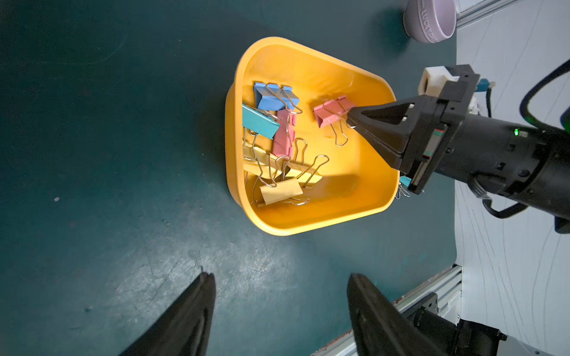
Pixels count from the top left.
1. Forward distance along the gripper's pointing direction, fingertips to the lone clip seen at (x=328, y=115) (inches)? Digits only.
7.9
2. What's the left-right and up-down distance between where the gripper is pointing and the lone clip seen at (x=328, y=115) (inches)?
right: 2.4; up: 1.3
